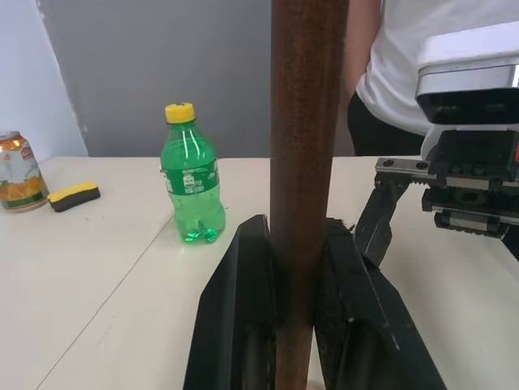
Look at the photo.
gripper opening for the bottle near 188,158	5.6 cm
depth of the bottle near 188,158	33.3 cm
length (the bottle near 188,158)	15.4 cm
